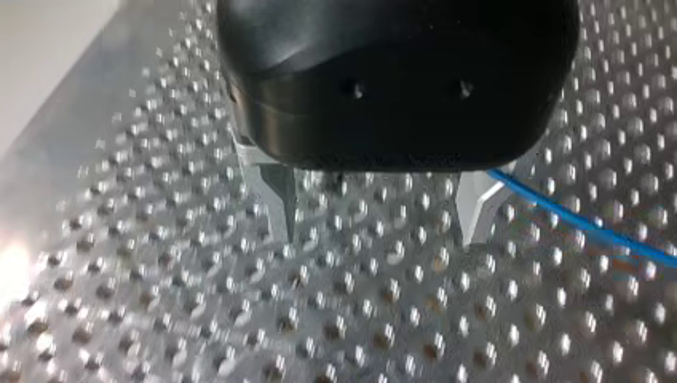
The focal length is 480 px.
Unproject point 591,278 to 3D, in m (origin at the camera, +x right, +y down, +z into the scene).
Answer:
(0.108, 0.031, 0.212)

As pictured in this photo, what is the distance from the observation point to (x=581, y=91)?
282 mm

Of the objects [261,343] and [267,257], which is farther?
[267,257]

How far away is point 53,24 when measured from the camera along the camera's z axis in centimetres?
35.9

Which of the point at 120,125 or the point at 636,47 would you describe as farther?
the point at 636,47

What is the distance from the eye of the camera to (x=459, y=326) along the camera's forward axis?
0.20 metres

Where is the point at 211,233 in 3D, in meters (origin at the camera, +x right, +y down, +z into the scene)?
(-0.062, 0.013, 0.228)

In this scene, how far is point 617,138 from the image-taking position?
0.26 meters

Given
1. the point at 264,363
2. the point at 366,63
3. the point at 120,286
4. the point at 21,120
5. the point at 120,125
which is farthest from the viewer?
the point at 21,120

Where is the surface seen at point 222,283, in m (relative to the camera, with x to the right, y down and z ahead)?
(-0.053, 0.034, 0.212)

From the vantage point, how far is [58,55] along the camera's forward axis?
332 mm

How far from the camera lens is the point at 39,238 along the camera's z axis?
22.7 cm

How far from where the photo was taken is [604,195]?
9.35 inches

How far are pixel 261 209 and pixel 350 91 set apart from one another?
0.17 metres

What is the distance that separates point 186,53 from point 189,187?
0.11 m

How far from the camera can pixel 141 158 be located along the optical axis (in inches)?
10.06

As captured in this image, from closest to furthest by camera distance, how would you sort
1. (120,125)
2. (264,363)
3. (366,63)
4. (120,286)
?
(366,63) < (264,363) < (120,286) < (120,125)

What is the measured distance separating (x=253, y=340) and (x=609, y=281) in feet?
0.51

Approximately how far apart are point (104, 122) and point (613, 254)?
0.27 meters

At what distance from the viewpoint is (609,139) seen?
259 millimetres

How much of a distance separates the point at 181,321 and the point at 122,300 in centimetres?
2.9

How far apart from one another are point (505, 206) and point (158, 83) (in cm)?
21.1
